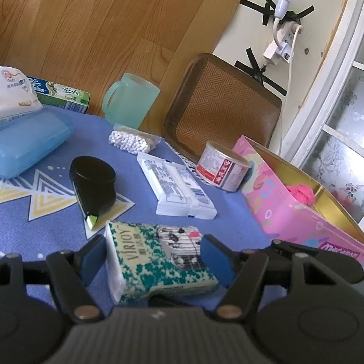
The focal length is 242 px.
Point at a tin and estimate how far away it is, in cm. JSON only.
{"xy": [222, 170], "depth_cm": 36.8}
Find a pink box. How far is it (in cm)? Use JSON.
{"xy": [304, 210], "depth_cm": 26.6}
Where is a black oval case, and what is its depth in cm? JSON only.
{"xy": [93, 184], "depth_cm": 21.4}
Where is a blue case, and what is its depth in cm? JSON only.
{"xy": [22, 145], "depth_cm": 18.7}
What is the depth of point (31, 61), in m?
0.406
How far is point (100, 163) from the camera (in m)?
0.247
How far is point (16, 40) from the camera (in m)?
0.367
